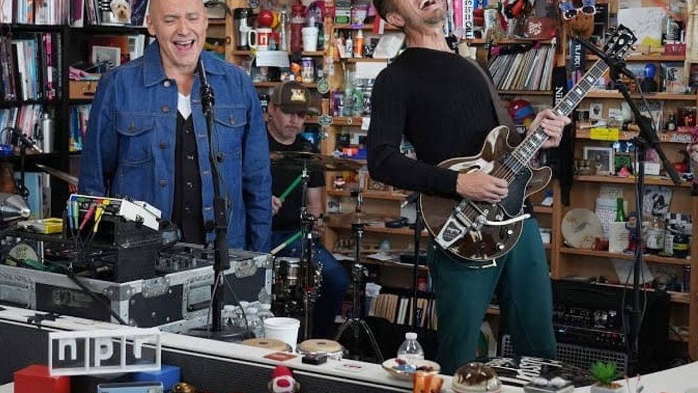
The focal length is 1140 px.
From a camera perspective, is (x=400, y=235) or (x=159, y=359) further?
(x=400, y=235)

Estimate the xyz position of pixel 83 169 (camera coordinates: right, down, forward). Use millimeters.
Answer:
(-827, -83, 3523)

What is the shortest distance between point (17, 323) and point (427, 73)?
58.7 inches

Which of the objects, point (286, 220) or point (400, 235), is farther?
point (400, 235)

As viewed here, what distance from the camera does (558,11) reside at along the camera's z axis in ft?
19.3

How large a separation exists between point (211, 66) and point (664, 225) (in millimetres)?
3039

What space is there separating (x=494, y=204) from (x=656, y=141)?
3.10ft

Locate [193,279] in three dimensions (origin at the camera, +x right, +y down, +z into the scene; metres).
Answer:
(-0.39, 0.21, 2.83)

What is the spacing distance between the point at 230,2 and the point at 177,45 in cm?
358

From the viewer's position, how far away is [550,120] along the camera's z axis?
11.4 ft

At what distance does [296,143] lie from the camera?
5.51m

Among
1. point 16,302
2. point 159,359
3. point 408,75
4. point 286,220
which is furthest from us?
point 286,220

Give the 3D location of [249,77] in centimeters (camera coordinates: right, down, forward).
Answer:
(-31, -37, 351)

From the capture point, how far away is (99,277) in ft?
8.91

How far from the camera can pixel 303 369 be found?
2.20 metres

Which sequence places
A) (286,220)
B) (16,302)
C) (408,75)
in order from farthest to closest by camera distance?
(286,220) > (408,75) > (16,302)

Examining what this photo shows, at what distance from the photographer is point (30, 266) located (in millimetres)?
2830

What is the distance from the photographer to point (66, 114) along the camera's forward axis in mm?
6130

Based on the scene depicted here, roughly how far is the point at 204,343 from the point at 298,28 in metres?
4.50

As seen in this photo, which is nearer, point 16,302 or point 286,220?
point 16,302

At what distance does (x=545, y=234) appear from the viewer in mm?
6107

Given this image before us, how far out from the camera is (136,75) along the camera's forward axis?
3.47 m

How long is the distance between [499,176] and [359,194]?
2.54m
